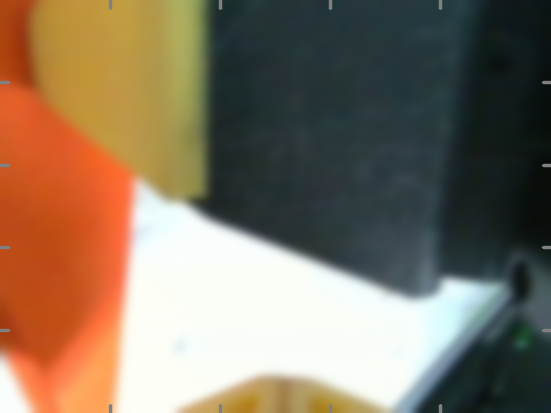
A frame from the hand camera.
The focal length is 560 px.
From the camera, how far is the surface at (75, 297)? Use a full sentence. Judging by eye, the surface at (75, 297) is 10.7 cm from the camera.
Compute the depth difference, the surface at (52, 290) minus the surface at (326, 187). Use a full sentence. The depth of the surface at (52, 290) minus the depth of the surface at (326, 187) comes out to 3.4 cm.
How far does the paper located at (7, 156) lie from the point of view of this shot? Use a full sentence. The camera sees the paper located at (7, 156) at a depth of 9.0 cm.
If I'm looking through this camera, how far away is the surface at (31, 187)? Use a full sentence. Judging by eye, the surface at (31, 187) is 9.4 cm from the camera.
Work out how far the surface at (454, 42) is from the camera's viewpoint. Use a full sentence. The surface at (454, 42) is at a depth of 6.2 cm.
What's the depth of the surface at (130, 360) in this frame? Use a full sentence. The photo places the surface at (130, 360) at a depth of 12.3 cm.
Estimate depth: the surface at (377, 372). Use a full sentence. The distance between the lens and the surface at (377, 372) is 22.3 cm.
